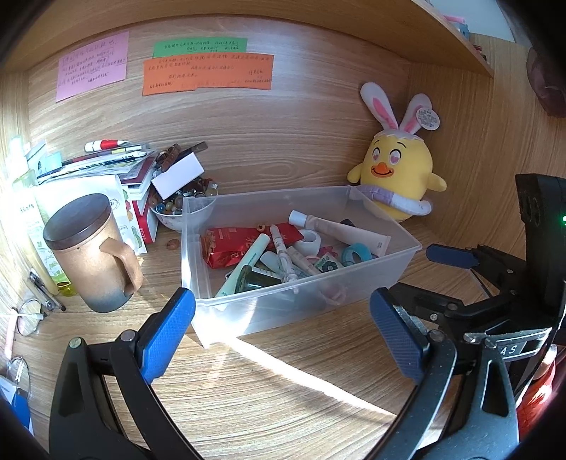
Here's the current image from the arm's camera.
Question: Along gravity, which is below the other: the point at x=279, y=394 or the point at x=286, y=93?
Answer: The point at x=279, y=394

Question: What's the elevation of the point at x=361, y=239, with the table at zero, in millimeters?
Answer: 41 millimeters

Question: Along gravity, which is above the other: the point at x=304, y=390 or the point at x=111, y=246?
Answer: The point at x=111, y=246

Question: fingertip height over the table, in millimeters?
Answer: 103 millimeters

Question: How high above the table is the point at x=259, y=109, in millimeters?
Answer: 175 millimeters

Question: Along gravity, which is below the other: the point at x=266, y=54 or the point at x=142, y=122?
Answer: The point at x=142, y=122

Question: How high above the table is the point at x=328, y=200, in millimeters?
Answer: 54 millimeters

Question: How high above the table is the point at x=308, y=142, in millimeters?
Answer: 115 millimeters

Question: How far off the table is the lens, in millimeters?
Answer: 207 millimeters

